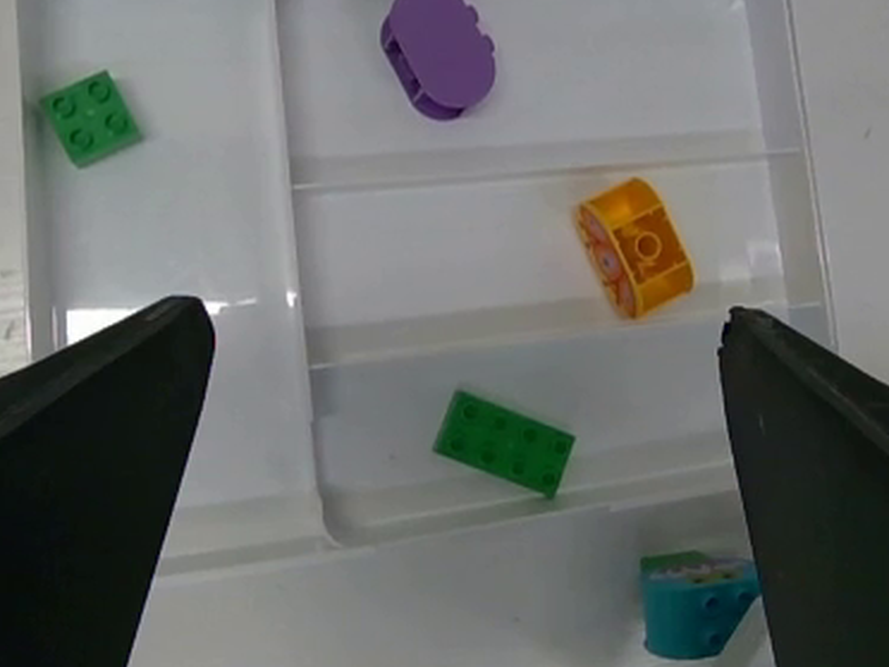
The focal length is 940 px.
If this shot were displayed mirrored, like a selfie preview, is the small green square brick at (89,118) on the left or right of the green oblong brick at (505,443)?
Right
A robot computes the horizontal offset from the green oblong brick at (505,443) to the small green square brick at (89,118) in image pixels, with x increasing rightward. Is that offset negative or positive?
Negative
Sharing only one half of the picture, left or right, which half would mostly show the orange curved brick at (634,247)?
Right
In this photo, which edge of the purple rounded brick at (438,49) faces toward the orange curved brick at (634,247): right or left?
Right
